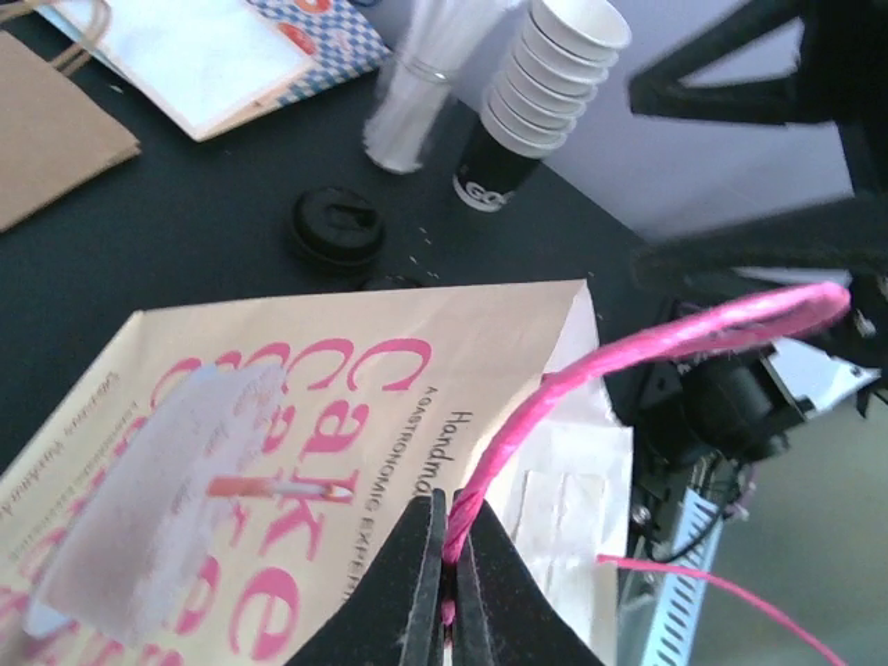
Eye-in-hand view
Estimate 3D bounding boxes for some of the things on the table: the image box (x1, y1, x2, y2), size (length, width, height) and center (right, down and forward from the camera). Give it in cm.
- black round lid: [289, 187, 386, 272], [7.6, 7.3, 3.1], [-9.6, -8.8, 48.5] cm

